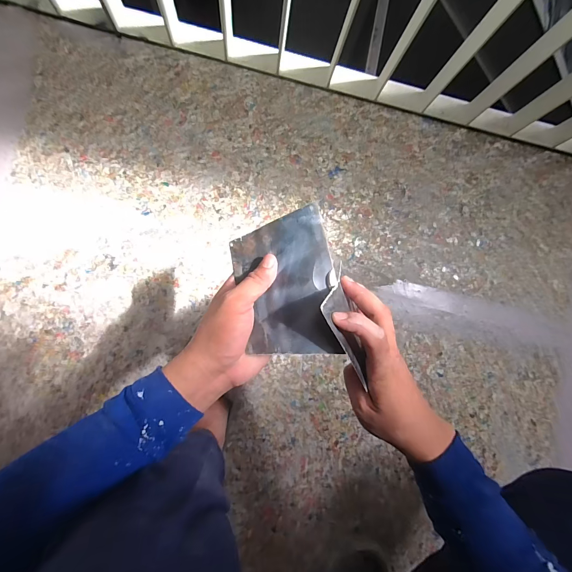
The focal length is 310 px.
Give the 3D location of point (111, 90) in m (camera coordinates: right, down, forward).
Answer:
(-0.323, -0.363, 0.571)

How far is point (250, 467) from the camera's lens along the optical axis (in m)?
0.554

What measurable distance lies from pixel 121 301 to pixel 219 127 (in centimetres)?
37.1

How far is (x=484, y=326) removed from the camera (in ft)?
2.037

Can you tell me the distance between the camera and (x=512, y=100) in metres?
0.631

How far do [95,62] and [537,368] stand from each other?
104.4 centimetres

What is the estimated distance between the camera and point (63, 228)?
21.77 inches

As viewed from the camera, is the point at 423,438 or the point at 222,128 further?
the point at 222,128

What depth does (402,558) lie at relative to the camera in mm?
577

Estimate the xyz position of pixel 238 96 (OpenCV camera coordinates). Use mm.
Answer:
(-92, -367, 596)

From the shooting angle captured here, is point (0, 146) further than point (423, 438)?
Yes

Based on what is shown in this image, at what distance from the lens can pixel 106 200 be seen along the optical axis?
1.842ft

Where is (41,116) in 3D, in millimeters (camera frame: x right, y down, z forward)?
(-441, -306, 557)

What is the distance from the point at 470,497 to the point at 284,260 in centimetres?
26.3

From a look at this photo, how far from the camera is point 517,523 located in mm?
266

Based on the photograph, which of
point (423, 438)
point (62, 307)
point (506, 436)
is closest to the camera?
point (423, 438)

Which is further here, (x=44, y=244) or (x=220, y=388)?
(x=44, y=244)

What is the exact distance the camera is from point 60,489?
0.217 metres

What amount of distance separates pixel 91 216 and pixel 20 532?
0.494 metres

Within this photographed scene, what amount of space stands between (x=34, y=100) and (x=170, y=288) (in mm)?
419

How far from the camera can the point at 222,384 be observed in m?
0.281

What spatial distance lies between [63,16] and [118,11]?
11.1 centimetres

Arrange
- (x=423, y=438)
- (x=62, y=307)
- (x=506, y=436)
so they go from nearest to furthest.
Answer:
1. (x=423, y=438)
2. (x=62, y=307)
3. (x=506, y=436)
